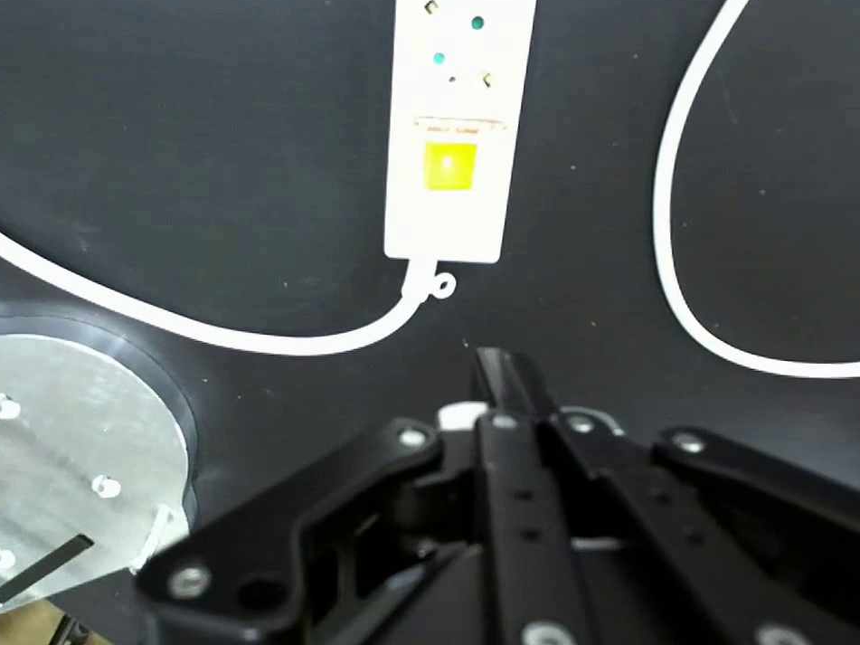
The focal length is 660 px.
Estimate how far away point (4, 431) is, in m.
0.363
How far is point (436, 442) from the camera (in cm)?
11.9
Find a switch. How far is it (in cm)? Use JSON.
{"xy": [448, 157], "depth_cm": 26.4}
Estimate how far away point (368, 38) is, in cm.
27.7
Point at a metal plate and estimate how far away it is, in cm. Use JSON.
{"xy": [3, 467], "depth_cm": 37.6}
